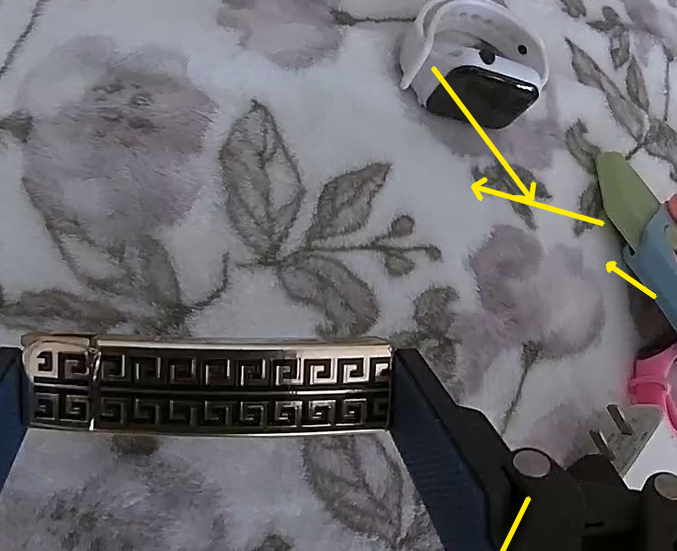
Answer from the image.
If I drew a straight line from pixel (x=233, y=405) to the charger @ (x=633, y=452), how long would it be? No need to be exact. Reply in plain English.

Going straight from pixel (x=233, y=405) to the charger @ (x=633, y=452) covers 15 centimeters.

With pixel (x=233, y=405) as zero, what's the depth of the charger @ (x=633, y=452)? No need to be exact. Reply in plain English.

The distance from the camera to the charger @ (x=633, y=452) exceeds that to pixel (x=233, y=405) by 6 centimeters.

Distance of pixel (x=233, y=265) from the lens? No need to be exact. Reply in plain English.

The photo places pixel (x=233, y=265) at a depth of 16 centimeters.

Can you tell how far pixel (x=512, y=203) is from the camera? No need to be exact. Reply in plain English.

The estimated depth of pixel (x=512, y=203) from the camera is 19 centimeters.

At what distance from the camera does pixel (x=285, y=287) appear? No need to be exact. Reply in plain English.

Pixel (x=285, y=287) appears at a camera distance of 16 centimeters.

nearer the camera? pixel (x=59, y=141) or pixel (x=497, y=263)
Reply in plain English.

Between pixel (x=59, y=141) and pixel (x=497, y=263), the one closer to the camera is pixel (x=59, y=141).

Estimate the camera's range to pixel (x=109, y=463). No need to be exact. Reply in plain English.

Pixel (x=109, y=463) sits 14 centimeters from the camera.

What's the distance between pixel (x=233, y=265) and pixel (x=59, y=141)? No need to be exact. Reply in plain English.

Measured in 3D, the distance from pixel (x=233, y=265) to pixel (x=59, y=141) is 7 centimeters.

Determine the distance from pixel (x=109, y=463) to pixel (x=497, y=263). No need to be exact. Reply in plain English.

In the real scene, pixel (x=109, y=463) and pixel (x=497, y=263) are separated by 14 centimeters, point to point.

